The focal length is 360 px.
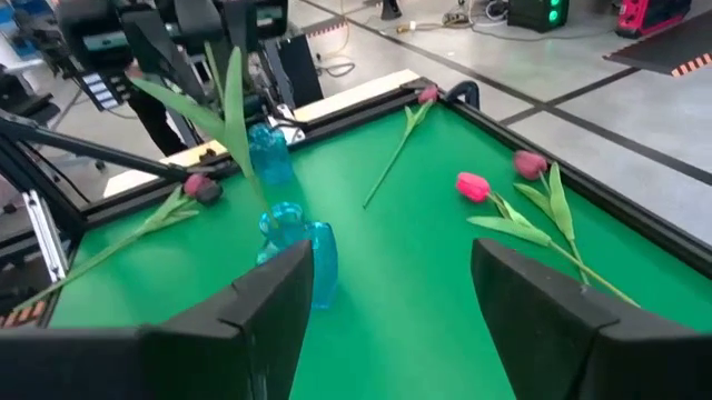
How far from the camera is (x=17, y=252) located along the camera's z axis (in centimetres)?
63.8

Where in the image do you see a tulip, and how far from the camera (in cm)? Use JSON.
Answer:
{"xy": [227, 106], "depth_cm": 31.5}

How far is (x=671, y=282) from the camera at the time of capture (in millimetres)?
351

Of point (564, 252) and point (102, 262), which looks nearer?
point (564, 252)

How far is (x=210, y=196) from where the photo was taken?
2.052 ft

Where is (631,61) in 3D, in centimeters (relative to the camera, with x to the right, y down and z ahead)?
(178.1, -87.3, 232.2)

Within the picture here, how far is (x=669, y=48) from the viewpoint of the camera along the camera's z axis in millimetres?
2335

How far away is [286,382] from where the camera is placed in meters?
0.083

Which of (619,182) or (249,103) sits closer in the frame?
(249,103)

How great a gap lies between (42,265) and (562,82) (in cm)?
269.1

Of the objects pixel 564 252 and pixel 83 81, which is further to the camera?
pixel 83 81

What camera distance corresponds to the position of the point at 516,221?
1.428 ft

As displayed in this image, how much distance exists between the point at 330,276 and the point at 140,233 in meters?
0.394

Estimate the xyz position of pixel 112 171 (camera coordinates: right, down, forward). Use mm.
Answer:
(-1894, -200, 2828)

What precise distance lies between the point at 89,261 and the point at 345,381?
485 mm

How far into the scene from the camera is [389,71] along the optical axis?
10.057ft

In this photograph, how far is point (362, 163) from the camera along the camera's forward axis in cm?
62.8

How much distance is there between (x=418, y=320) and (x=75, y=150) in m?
0.594
